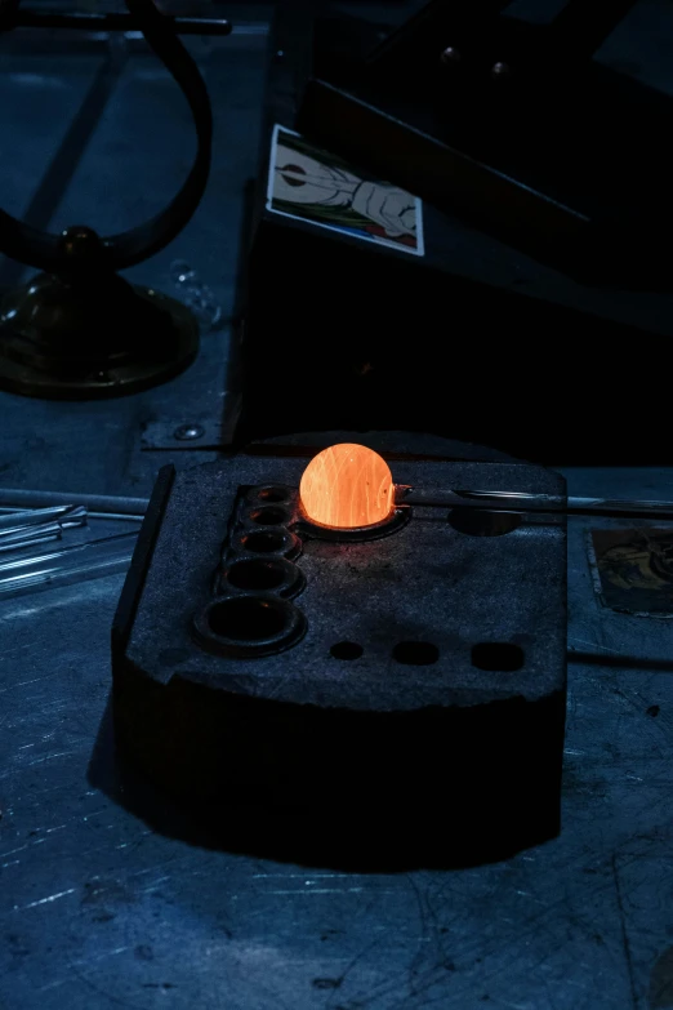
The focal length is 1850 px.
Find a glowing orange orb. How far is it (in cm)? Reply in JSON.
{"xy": [347, 488], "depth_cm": 67.4}
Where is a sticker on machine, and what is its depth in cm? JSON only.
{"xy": [339, 195], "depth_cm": 88.5}
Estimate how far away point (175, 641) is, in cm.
62.0
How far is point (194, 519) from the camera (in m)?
0.687
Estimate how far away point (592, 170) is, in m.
0.897
